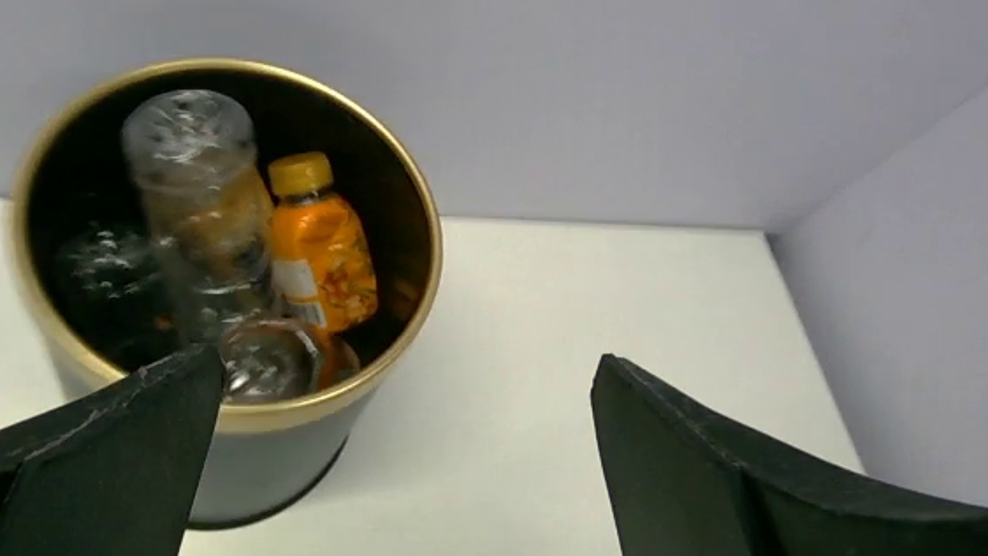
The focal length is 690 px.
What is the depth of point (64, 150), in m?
0.360
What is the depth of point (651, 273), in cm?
81.6
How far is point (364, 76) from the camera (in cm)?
55.7
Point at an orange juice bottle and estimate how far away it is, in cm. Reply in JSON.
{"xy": [324, 278], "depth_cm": 42.6}
